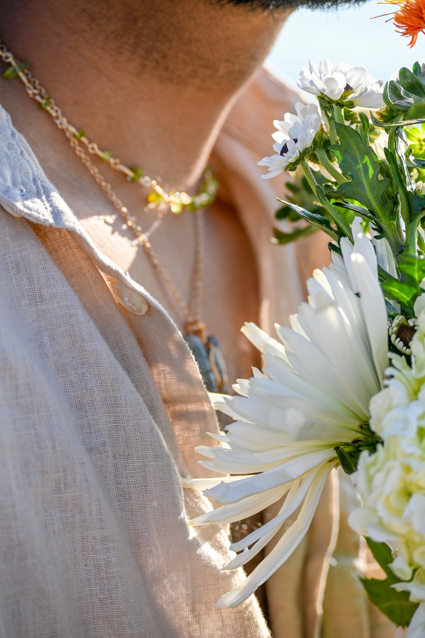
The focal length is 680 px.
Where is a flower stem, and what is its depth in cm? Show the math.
Pixel: (398, 182)
Opposite edges: (389, 132), (413, 253)
Size in pixels = √((413 − 389)² + (253 − 132)²) = 123 px
Physical size ≈ 4.3 cm
Depth = focal length × physical size ÷ size in pixels = 680 × 4.3 ÷ 123 = 23.8 cm
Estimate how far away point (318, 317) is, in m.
0.207
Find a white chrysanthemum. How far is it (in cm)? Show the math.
Pixel: (298, 407)
Opposite edges: (218, 605), (368, 241)
Size in pixels = √((368 − 218)² + (605 − 241)²) = 394 px
Physical size ≈ 12.3 cm
Depth = focal length × physical size ÷ size in pixels = 680 × 12.3 ÷ 394 = 21.2 cm
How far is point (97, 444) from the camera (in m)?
0.277
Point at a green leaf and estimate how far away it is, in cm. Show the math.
Pixel: (359, 170)
Opposite edges: (340, 124), (380, 218)
Size in pixels = √((380 − 340)² + (218 − 124)²) = 102 px
Physical size ≈ 3.6 cm
Depth = focal length × physical size ÷ size in pixels = 680 × 3.6 ÷ 102 = 24.0 cm
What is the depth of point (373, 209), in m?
0.240
